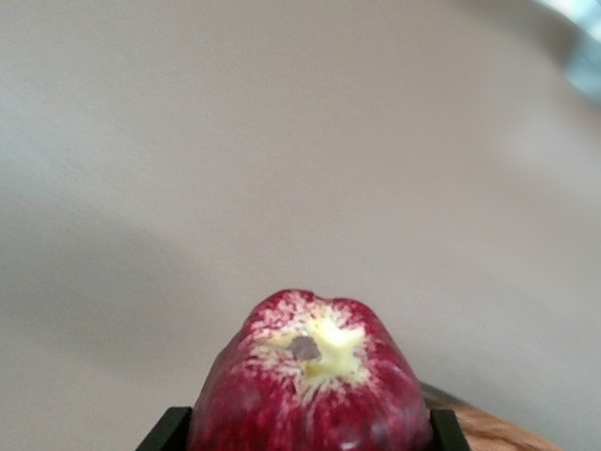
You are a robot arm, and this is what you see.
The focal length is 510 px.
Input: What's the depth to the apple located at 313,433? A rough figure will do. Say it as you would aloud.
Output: Ten centimetres.
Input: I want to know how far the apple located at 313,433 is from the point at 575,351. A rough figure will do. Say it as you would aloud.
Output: Thirty-three centimetres.
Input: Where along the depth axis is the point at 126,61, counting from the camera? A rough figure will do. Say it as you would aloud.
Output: Thirty-four centimetres.
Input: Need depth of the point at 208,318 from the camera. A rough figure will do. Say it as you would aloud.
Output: Thirty-three centimetres.
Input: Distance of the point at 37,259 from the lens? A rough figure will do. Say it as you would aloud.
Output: Thirty-three centimetres.
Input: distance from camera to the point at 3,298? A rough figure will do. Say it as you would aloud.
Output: Thirty-two centimetres.
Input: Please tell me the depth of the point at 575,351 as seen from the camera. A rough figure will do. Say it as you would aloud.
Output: Thirty-six centimetres.
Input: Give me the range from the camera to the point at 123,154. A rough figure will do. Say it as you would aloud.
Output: Thirty-four centimetres.
